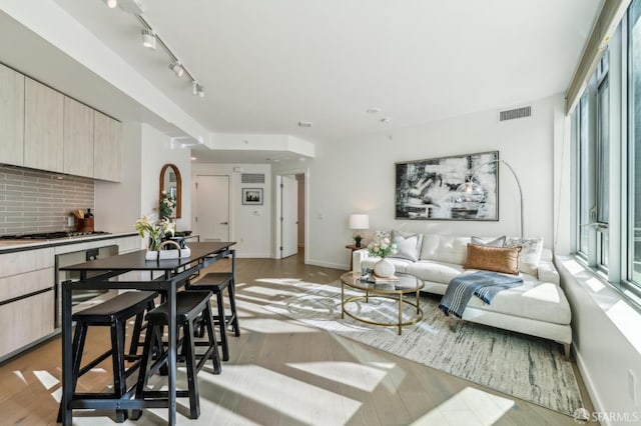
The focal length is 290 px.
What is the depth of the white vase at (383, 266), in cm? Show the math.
Opposite edges: (373, 268), (395, 268)
Real size: about 24.0 cm
Size in the image = 395 - 373 = 22 px
Depth = focal length * real size / size in the image = 290 * 24.0 / 22 = 316.4 cm
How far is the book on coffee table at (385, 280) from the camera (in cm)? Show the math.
Opposite edges: (372, 278), (399, 281)
Real size: about 29.7 cm
Size in the image = sqrt((399 - 372)^2 + (281 - 278)^2) = 27 px
Depth = focal length * real size / size in the image = 290 * 29.7 / 27 = 319.0 cm
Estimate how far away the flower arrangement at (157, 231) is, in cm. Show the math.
Opposite edges: (135, 227), (174, 227)
Real size: about 26.4 cm
Size in the image = 174 - 135 = 39 px
Depth = focal length * real size / size in the image = 290 * 26.4 / 39 = 196.3 cm
